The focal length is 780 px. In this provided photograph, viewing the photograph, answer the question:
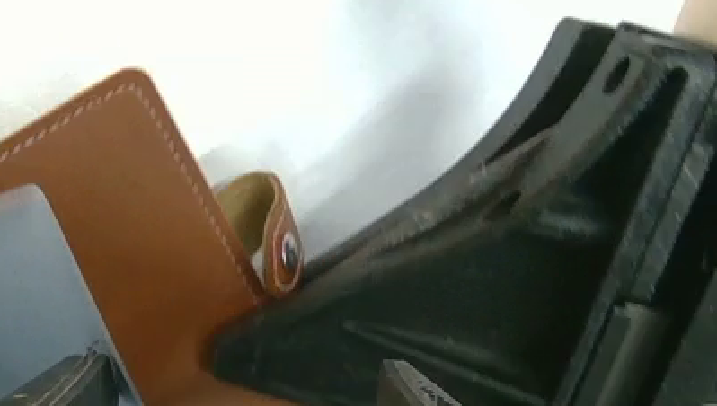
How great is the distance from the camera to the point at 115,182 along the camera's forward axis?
171 mm

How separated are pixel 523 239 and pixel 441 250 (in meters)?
0.02

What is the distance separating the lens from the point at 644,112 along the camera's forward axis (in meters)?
0.15

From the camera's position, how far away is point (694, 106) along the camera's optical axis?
0.497 feet

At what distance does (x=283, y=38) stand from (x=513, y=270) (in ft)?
0.36

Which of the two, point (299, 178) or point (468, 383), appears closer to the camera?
point (468, 383)

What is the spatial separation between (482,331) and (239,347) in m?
0.06

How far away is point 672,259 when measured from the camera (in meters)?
0.16

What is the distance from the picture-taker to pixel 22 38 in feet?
0.60

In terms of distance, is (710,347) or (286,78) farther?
(286,78)

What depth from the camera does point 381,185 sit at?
269mm

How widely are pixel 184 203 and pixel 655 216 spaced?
99 millimetres

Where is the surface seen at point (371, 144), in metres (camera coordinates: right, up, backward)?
(0.003, 0.019, -0.266)

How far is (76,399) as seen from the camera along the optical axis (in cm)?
11.6

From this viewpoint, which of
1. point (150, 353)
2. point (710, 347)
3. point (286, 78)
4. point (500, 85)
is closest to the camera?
point (710, 347)

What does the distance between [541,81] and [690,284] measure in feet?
0.21

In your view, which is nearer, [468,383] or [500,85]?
[468,383]

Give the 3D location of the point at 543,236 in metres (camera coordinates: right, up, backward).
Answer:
(0.037, -0.007, -0.166)

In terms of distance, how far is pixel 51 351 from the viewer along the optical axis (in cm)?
16.2

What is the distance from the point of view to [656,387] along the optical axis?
16.4 cm

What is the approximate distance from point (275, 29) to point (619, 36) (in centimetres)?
10.4

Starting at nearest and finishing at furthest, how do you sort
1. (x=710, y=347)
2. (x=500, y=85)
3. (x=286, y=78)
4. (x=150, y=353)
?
(x=710, y=347) → (x=150, y=353) → (x=286, y=78) → (x=500, y=85)

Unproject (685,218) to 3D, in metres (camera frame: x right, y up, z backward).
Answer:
(0.064, -0.004, -0.162)
